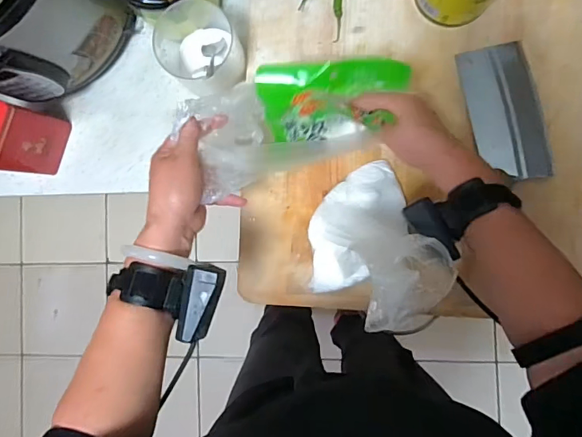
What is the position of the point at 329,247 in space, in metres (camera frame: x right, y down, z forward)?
(0.048, 0.035, 0.563)

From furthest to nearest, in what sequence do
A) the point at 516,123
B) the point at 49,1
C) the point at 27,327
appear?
the point at 27,327, the point at 516,123, the point at 49,1

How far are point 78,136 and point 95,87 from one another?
0.259 feet

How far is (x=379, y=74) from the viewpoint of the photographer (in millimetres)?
427

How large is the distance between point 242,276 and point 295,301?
3.12 inches

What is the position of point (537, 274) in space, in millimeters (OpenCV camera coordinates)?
(211, 47, 391)

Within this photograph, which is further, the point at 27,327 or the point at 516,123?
the point at 27,327

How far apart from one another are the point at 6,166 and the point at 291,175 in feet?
1.217

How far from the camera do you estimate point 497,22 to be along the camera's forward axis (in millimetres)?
566

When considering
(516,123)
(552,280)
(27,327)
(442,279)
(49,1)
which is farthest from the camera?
(27,327)

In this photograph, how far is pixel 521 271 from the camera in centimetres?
39.7

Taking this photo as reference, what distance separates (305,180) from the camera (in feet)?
1.973

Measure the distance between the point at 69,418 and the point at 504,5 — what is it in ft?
2.186

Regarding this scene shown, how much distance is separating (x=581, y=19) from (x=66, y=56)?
2.182ft

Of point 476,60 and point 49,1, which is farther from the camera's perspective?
point 476,60

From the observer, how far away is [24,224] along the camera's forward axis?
149.9cm

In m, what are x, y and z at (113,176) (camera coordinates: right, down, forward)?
(-0.275, -0.065, 0.662)

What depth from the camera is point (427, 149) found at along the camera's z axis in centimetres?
46.6

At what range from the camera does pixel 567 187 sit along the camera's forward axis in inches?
22.84

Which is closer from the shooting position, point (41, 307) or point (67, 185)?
point (67, 185)

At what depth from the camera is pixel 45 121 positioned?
0.577m

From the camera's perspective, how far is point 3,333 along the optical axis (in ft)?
5.001

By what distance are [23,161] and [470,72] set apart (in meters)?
0.612
